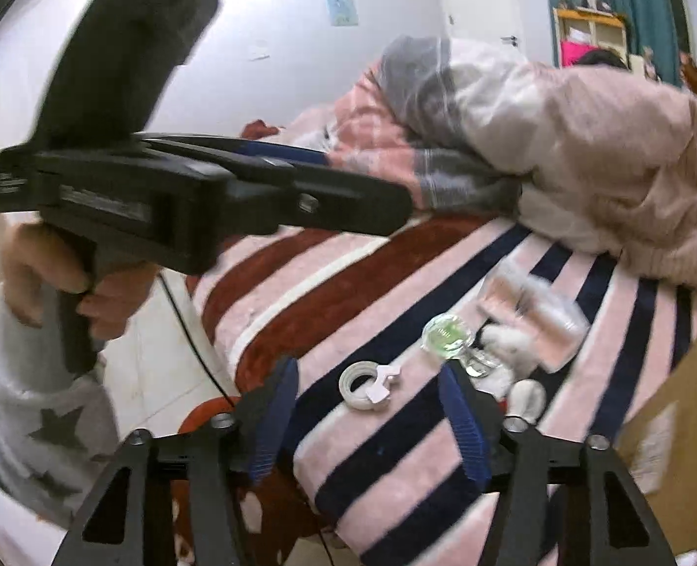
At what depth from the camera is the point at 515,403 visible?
190 mm

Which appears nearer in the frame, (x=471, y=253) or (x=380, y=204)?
(x=380, y=204)

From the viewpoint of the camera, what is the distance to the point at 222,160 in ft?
0.219

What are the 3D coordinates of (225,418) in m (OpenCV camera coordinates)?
(-0.037, 0.039, 0.077)

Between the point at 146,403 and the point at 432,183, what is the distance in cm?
113.2

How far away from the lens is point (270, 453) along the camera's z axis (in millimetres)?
79

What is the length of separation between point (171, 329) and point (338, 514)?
1.228 metres

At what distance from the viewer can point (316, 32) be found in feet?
5.967

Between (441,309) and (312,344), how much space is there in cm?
13.5

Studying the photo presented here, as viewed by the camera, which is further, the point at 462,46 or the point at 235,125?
the point at 235,125

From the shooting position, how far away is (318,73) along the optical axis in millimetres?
2018

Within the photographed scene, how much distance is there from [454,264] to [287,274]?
0.688 ft

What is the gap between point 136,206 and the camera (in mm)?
58

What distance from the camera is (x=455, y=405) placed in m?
0.093

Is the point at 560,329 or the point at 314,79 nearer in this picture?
the point at 560,329

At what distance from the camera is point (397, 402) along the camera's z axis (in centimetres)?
23.4

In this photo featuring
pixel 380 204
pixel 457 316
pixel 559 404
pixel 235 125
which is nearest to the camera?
pixel 380 204

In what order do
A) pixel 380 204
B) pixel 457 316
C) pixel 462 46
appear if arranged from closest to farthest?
pixel 380 204, pixel 457 316, pixel 462 46

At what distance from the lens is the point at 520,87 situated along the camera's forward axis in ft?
0.936

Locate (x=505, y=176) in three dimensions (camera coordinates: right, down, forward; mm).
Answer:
(237, -164, 397)

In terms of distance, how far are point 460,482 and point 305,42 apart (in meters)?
2.669

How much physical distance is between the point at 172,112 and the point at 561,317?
2.311m

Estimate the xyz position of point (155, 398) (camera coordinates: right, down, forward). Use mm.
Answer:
(-707, 410, 878)
